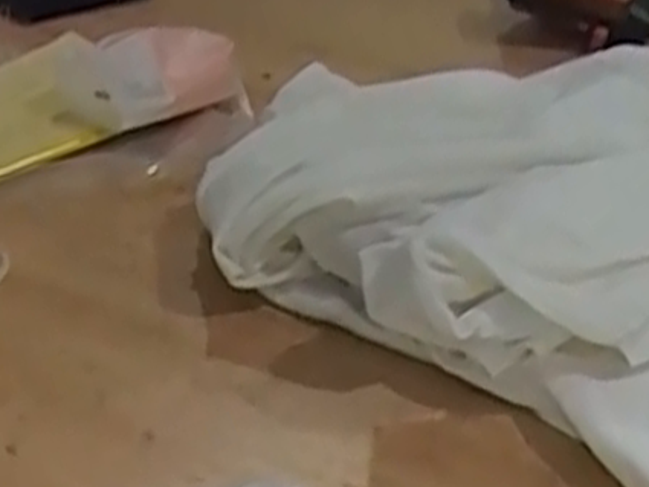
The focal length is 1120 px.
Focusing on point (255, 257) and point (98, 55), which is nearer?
point (255, 257)

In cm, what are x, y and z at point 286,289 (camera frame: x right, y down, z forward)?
(-2.3, 2.7, 67.3)

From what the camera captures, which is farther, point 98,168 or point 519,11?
point 519,11

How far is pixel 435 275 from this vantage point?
52.2cm

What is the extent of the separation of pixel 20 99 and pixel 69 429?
38.3cm

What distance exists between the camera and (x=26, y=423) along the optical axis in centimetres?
59.2

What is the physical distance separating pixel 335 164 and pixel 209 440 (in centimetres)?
17.8

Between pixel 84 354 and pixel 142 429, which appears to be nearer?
pixel 142 429

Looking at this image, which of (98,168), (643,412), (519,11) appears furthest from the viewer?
(519,11)

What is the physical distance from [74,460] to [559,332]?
0.26 meters

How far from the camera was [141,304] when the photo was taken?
0.68 m

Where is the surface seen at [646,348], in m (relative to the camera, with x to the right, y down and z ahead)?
(0.164, 0.054, 0.578)

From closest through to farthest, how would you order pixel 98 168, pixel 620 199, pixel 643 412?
pixel 643 412 → pixel 620 199 → pixel 98 168

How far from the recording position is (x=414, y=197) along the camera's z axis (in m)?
0.64

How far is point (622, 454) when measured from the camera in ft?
1.79

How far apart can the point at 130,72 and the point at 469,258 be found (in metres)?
0.37

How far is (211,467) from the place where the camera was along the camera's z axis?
1.828 ft

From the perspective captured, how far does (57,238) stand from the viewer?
73.4 centimetres

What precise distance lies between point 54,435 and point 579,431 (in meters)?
0.27

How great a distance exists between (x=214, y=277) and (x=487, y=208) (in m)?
0.18

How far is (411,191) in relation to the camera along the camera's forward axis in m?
0.64

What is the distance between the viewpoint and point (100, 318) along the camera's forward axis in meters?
0.67

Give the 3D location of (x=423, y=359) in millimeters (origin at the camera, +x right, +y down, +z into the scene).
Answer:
(55, 65, 631)
